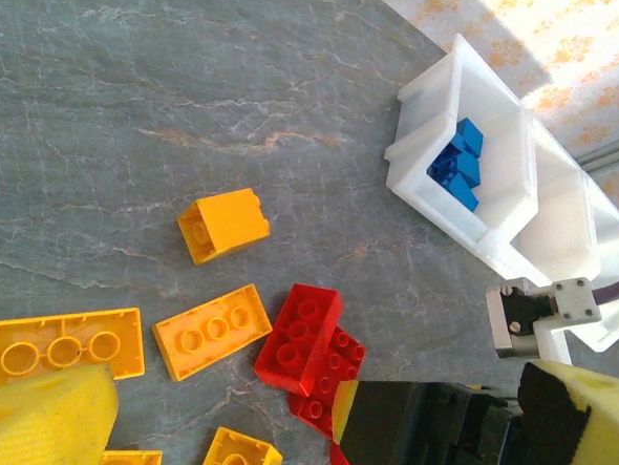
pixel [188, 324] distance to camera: 8.9 inches
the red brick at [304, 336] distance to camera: 9.8 inches
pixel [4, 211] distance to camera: 7.8 inches
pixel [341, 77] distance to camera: 15.7 inches
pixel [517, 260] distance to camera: 15.9 inches
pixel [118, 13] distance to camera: 10.7 inches
